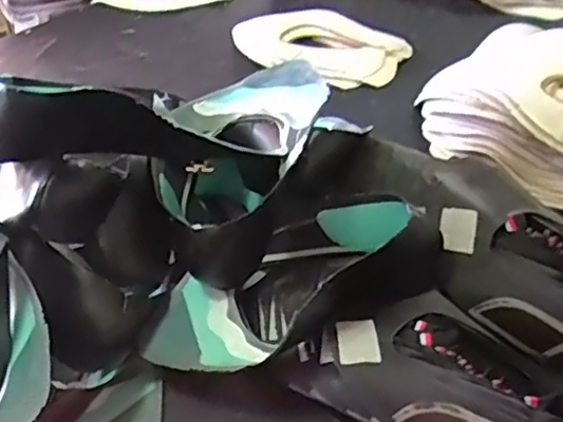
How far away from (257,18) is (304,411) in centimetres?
81.6

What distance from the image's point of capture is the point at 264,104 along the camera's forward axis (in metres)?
0.642

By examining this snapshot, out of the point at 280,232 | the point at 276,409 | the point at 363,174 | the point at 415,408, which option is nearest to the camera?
the point at 415,408

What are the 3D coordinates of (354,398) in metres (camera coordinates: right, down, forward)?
(0.054, 0.140, 0.488)

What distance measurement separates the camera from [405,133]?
885 mm

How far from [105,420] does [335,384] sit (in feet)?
0.634

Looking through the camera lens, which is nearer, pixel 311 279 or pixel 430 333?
pixel 430 333

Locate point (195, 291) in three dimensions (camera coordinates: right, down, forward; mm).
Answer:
(-76, 72, 574)

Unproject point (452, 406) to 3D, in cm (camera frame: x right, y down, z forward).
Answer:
(12.0, 13.8, 46.7)

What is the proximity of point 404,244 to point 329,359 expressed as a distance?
11.6cm

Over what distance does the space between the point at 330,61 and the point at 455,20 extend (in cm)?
26.0

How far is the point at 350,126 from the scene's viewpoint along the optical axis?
0.733m

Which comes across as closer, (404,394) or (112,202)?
(404,394)

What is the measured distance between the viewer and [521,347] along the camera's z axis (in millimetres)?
567

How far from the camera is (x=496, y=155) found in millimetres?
785

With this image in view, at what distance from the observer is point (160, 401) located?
0.537 meters

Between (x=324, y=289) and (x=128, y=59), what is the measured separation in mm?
701

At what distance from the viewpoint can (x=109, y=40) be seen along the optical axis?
1105 millimetres

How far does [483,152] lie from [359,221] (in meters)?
0.279

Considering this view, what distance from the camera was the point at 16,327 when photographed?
455 mm

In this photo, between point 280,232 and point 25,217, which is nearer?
point 25,217

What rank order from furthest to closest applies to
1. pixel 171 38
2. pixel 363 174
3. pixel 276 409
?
1. pixel 171 38
2. pixel 363 174
3. pixel 276 409

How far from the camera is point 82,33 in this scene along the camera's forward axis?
3.678 feet
